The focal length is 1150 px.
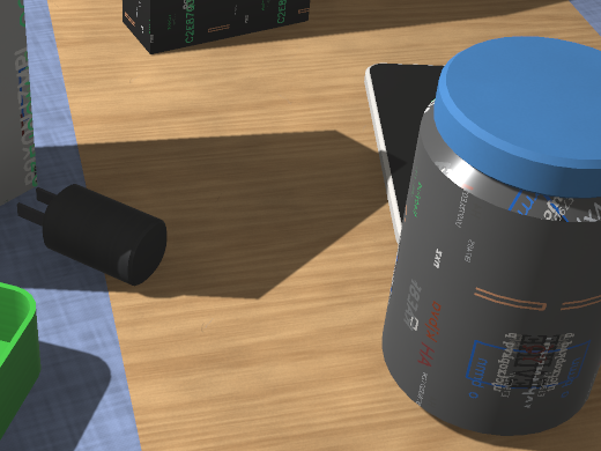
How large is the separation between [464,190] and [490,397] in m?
0.085

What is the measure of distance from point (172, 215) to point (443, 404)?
0.158 m

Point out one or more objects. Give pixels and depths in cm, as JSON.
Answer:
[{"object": "charger", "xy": [99, 233], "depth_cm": 45.9}, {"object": "jar", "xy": [521, 230], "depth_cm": 35.9}]

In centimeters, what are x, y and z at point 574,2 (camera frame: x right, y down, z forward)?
(16.7, -13.5, 69.8)

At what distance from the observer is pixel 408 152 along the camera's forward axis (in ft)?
1.796

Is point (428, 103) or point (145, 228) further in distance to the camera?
point (428, 103)

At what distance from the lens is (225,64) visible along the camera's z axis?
2.001 feet

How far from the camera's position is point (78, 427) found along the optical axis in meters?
0.413

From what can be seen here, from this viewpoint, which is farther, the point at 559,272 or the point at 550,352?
the point at 550,352

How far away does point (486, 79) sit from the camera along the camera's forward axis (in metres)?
0.377

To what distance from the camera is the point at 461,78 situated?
0.376 m

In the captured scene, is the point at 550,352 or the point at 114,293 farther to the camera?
the point at 114,293

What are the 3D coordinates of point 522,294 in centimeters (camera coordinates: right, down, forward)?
(7.3, 2.2, 37.5)

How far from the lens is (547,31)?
2.188 feet

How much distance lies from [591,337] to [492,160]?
8.3 cm

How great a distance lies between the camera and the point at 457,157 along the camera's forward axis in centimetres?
36.8

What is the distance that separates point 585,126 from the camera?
360mm

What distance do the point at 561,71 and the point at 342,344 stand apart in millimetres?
141
